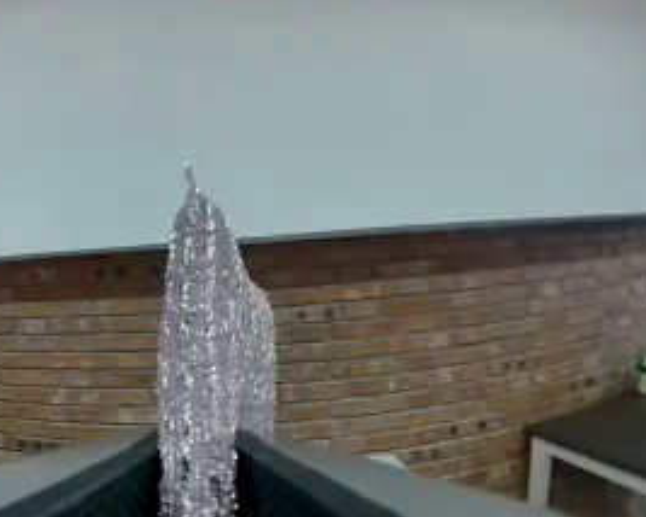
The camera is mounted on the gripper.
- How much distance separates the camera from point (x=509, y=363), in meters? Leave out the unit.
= 1.227
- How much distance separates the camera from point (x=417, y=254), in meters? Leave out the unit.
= 1.220
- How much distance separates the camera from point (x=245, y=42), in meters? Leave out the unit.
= 1.086
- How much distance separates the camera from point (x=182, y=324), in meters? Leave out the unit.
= 0.096
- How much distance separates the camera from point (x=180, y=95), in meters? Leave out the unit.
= 1.008
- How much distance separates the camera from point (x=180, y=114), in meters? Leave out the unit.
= 0.997
